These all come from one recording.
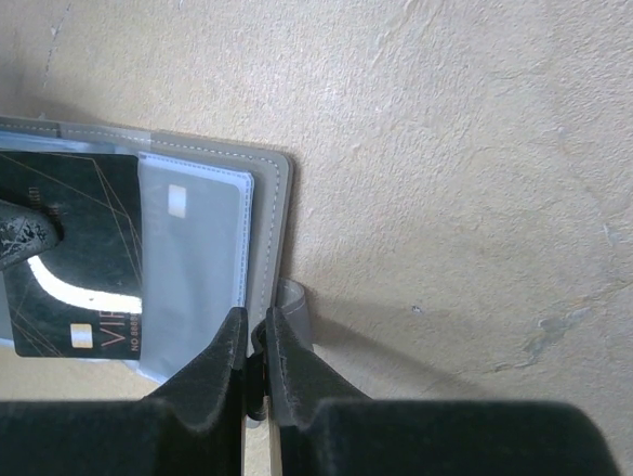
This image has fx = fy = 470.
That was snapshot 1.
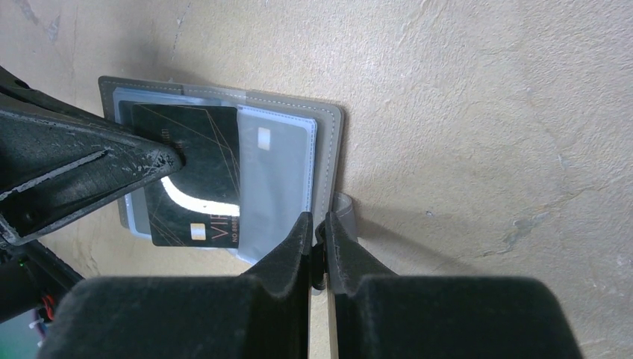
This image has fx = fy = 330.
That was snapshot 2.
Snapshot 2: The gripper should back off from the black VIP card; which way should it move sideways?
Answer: Right.
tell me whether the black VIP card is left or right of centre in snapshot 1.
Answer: Left.
